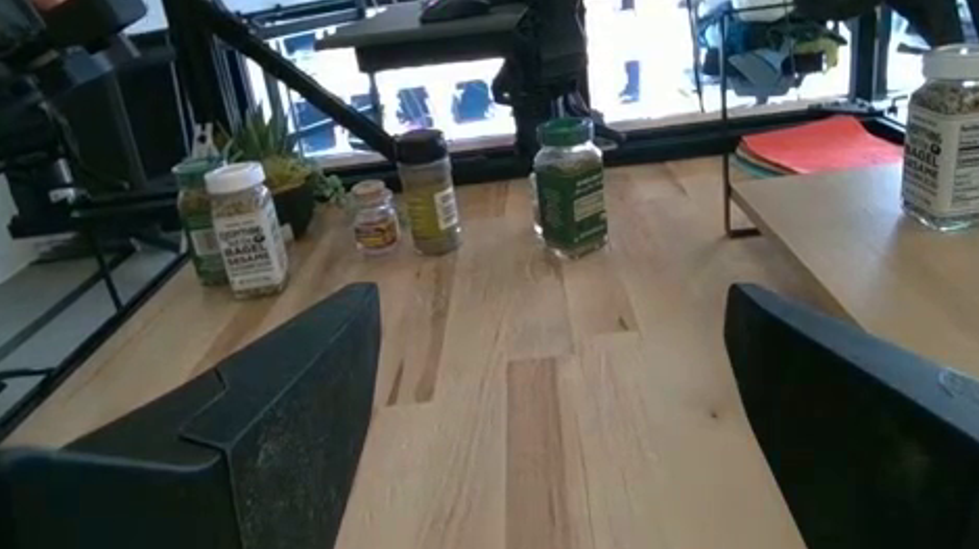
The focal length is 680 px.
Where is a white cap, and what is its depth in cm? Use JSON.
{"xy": [969, 59], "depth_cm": 38.5}
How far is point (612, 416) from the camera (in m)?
0.367
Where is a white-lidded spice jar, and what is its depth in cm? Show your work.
Position in the image: (245, 224)
Opposite edges: (229, 165), (266, 293)
Apparent size = √((266 − 229)² + (293 − 165)²) = 133 px
Actual size ≈ 11.1 cm
Distance = focal length × actual size ÷ apparent size = 680 × 11.1 ÷ 133 = 56.8 cm
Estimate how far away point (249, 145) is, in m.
0.673
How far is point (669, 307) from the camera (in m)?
0.463
